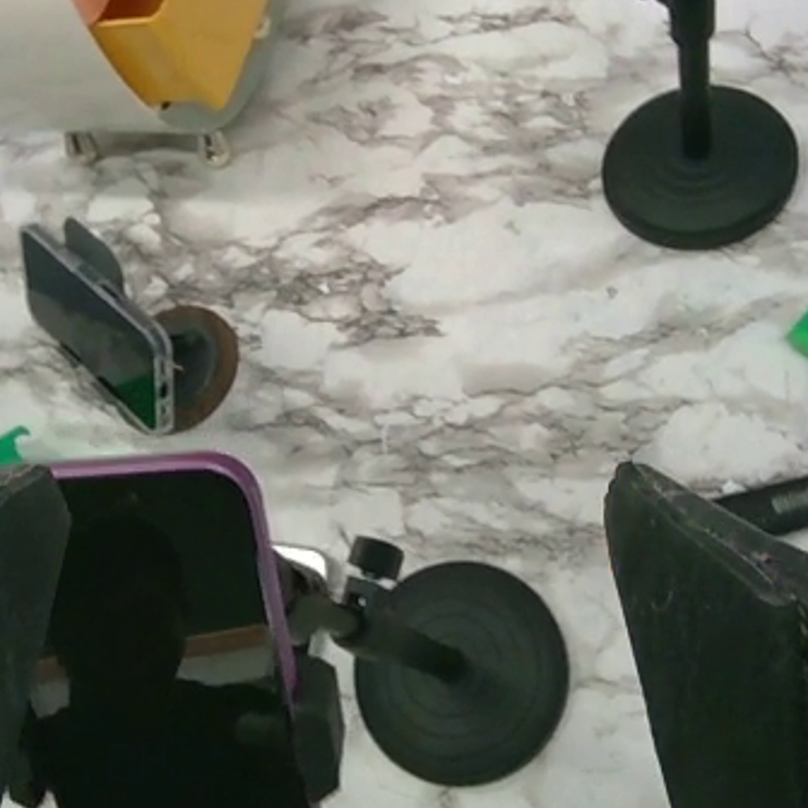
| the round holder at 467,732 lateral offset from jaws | right by 5.7 cm |
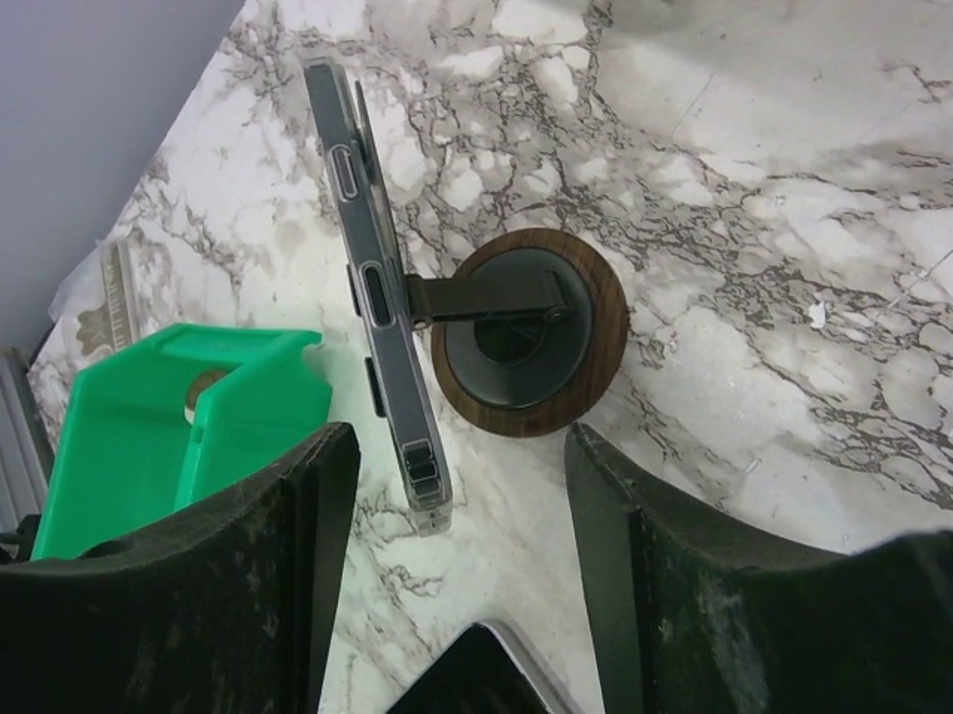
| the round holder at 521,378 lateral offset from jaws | right by 2.3 cm |
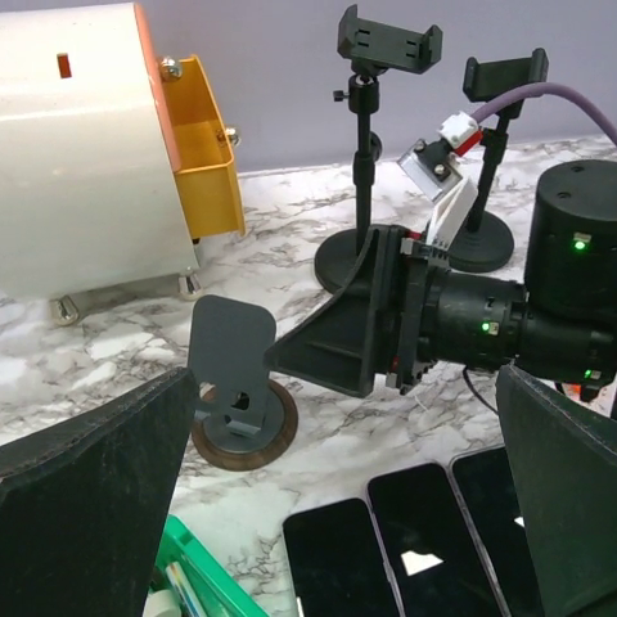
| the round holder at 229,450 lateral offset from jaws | left by 11.2 cm |
